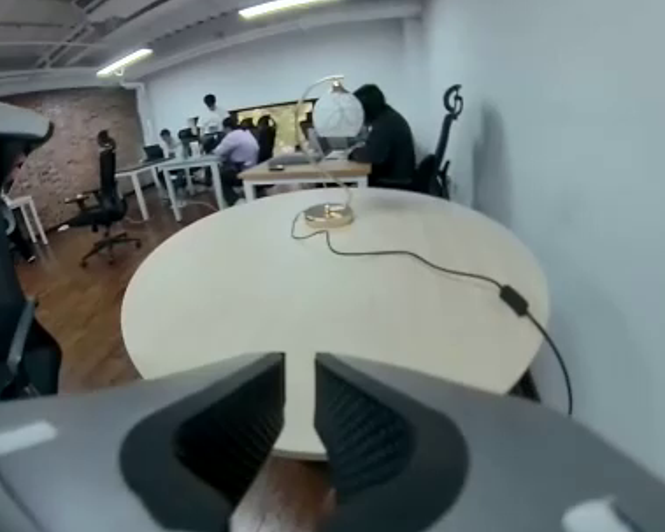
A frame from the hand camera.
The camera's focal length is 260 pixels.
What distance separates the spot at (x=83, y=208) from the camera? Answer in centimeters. The spot at (x=83, y=208) lies at roughly 180.0 cm from the camera.
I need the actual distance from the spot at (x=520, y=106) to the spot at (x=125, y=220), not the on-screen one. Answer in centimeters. The spot at (x=520, y=106) and the spot at (x=125, y=220) are 440.5 cm apart.
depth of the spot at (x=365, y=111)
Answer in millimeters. The spot at (x=365, y=111) has a depth from the camera of 1471 mm.
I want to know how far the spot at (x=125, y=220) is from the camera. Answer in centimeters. The distance from the camera to the spot at (x=125, y=220) is 309.1 cm.
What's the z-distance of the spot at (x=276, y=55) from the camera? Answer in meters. The range from the camera to the spot at (x=276, y=55) is 3.276 m.
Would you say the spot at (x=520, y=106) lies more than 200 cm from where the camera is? No.
